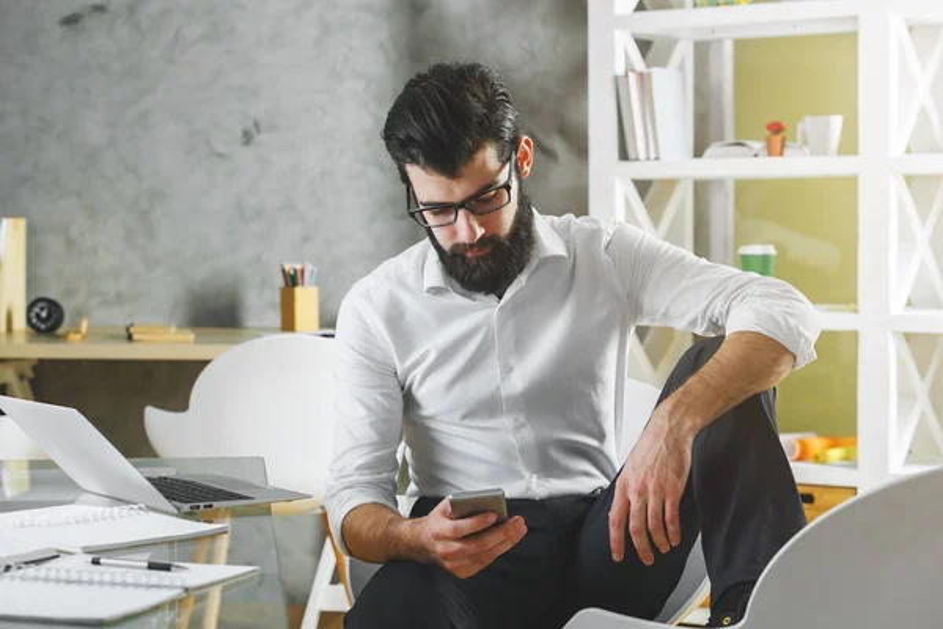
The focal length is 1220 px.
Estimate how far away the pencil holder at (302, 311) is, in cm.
359.8
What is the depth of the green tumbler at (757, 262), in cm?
323.0
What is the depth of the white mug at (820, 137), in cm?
314.6
